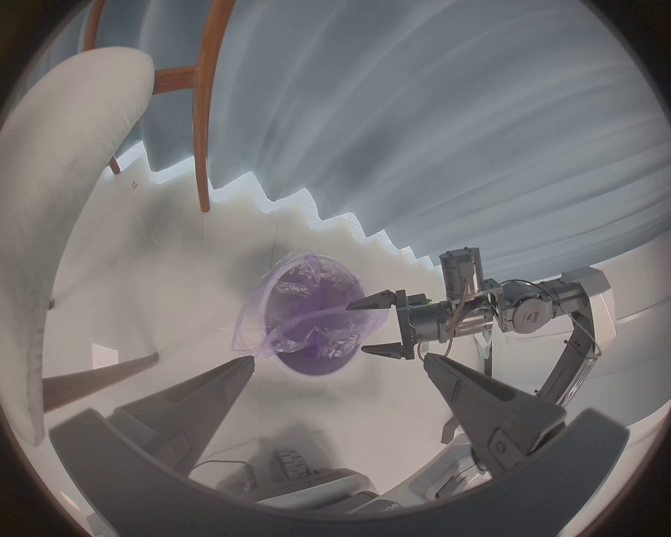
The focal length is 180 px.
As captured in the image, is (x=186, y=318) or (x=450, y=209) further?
(x=450, y=209)

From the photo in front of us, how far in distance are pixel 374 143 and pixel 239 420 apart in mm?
781

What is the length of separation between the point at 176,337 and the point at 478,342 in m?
2.09

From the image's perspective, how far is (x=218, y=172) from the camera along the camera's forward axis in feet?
1.28

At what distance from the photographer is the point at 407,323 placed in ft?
0.74

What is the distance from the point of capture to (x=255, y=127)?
1.090 feet

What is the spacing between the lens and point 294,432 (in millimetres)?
423

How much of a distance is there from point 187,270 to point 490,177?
825 mm

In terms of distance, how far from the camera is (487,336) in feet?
4.68

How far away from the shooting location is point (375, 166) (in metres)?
0.40

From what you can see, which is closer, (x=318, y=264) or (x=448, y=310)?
(x=448, y=310)

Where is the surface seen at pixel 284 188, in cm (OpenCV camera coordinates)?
(-14.8, -23.2, 49.0)

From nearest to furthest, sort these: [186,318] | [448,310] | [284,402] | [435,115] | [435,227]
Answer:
[448,310] < [435,115] < [186,318] < [284,402] < [435,227]

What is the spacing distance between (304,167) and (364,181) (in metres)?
0.16

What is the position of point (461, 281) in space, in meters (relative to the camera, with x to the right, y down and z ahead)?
(0.160, 0.016, 0.200)

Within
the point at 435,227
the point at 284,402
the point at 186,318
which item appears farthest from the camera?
the point at 435,227

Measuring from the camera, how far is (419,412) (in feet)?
2.46

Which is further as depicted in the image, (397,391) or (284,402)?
(397,391)

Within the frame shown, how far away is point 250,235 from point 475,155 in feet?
2.15

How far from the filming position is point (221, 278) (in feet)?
1.41

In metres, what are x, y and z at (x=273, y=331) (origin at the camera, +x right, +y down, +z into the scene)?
(-0.095, 0.097, 0.262)

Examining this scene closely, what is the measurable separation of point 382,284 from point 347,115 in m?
0.62

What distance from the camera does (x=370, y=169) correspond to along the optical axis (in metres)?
0.41
